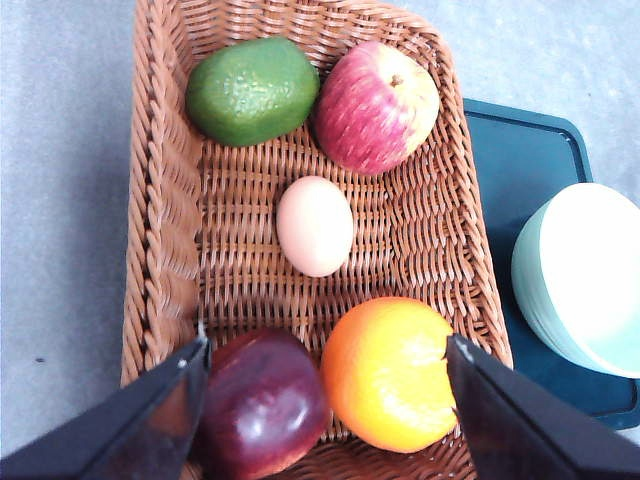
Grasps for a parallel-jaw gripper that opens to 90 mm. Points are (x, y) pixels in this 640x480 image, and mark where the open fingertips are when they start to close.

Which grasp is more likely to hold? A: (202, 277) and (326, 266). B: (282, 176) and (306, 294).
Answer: B

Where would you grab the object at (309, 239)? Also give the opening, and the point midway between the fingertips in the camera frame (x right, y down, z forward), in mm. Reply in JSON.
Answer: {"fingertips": [[251, 208], [353, 255]], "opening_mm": 70, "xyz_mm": [-17, -4, 277]}

